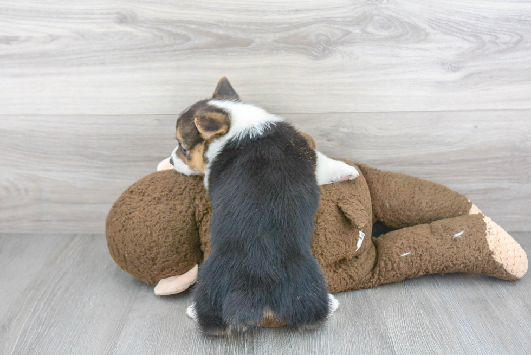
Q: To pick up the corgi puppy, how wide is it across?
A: roughly 188 mm
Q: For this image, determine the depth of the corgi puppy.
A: Around 696 mm.
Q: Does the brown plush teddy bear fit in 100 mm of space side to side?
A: No.
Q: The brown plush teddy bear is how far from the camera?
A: Depth: 786 mm.
